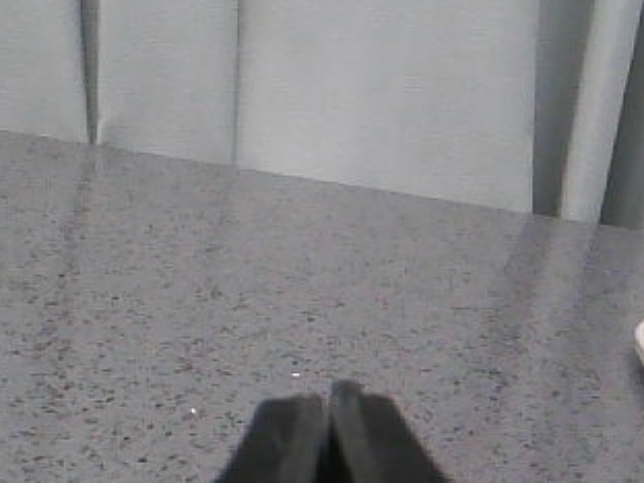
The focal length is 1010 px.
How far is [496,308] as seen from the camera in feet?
1.54

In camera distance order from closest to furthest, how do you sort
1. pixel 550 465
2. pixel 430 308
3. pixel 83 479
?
pixel 83 479 < pixel 550 465 < pixel 430 308

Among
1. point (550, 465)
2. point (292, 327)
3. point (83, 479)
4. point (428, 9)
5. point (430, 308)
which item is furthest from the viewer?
point (428, 9)

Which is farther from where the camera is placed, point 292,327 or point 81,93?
point 81,93

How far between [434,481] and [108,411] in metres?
0.25

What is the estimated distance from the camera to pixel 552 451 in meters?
0.35

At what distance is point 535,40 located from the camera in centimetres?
61.3

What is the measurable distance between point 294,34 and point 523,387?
30.9cm

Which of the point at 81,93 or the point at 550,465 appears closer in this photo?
the point at 550,465

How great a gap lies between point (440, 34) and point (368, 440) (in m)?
0.52

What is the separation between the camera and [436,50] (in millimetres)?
609

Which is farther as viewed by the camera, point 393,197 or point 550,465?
point 393,197

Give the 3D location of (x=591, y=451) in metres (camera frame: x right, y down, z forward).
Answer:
(0.094, 0.073, 0.354)

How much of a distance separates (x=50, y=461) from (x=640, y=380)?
240mm

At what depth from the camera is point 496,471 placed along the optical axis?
331mm

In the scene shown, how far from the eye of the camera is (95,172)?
1.904ft

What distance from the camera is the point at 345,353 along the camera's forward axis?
1.315 ft

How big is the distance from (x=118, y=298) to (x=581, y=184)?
0.34 metres

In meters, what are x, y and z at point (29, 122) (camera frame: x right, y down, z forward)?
(-0.183, -0.075, 0.636)

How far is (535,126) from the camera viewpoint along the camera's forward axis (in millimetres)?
637

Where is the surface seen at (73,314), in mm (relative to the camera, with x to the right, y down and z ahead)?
(-98, 29, 400)

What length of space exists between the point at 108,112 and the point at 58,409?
1.090 feet

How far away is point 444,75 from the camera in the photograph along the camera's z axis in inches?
24.15
